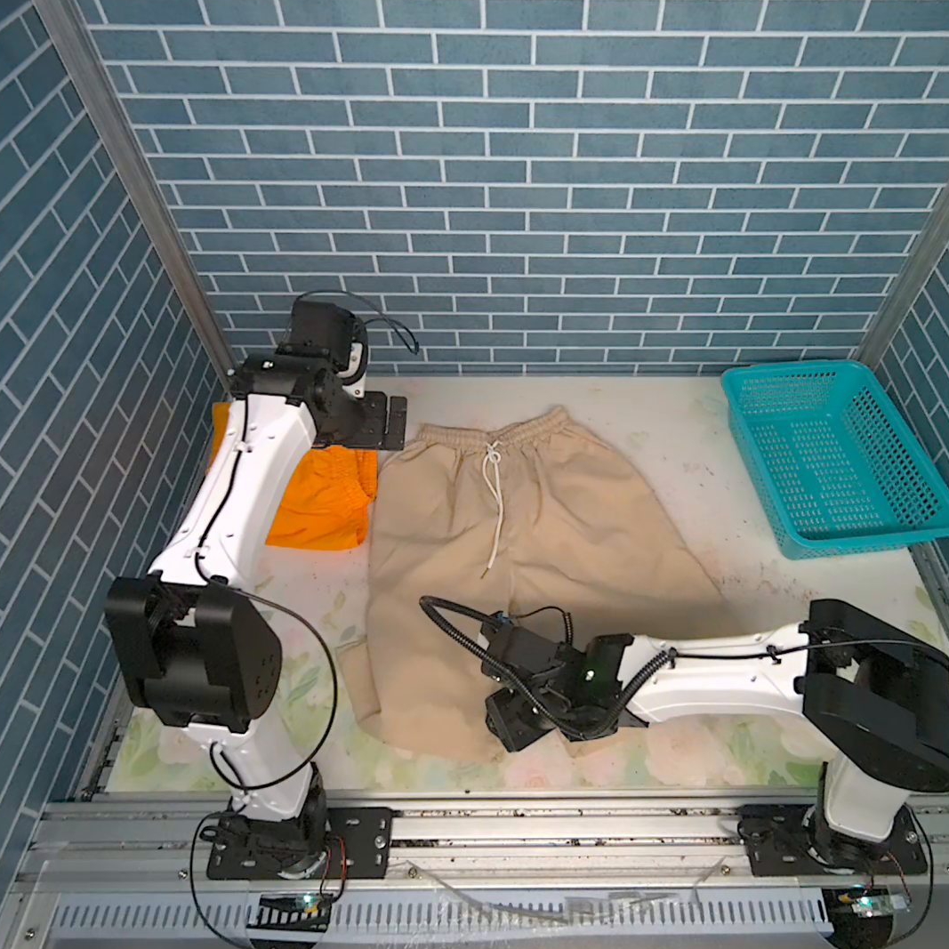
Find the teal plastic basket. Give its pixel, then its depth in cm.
(834, 474), 110.7 cm
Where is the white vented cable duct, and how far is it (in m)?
(405, 917), 0.710 m
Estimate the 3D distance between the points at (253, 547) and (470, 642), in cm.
23.2
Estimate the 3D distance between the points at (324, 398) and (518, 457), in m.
0.532
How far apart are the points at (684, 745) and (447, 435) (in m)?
0.595
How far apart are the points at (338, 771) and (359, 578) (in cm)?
26.4
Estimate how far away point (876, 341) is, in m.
1.196
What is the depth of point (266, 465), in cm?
53.2
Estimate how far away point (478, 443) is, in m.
1.111
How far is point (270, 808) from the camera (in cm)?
61.6
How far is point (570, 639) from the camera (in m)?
0.747
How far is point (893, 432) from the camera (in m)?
1.050
